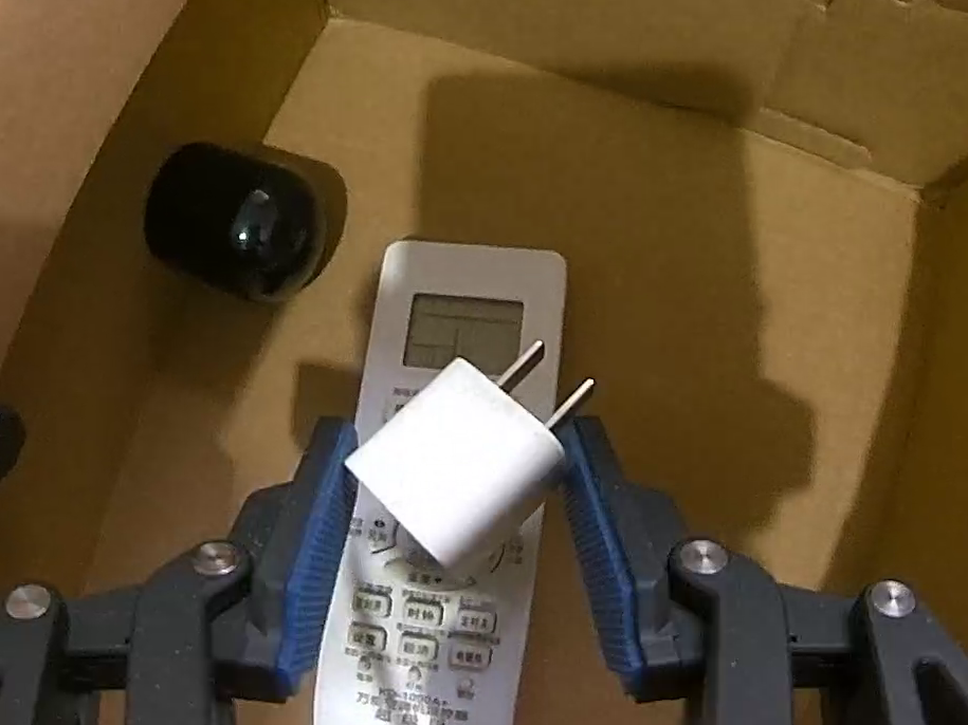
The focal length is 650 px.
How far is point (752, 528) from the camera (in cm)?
14.8
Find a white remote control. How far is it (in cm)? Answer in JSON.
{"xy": [441, 592], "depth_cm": 13.4}
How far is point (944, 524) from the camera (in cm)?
11.2
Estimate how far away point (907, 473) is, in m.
0.139
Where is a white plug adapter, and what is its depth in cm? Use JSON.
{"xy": [457, 478], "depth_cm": 10.4}
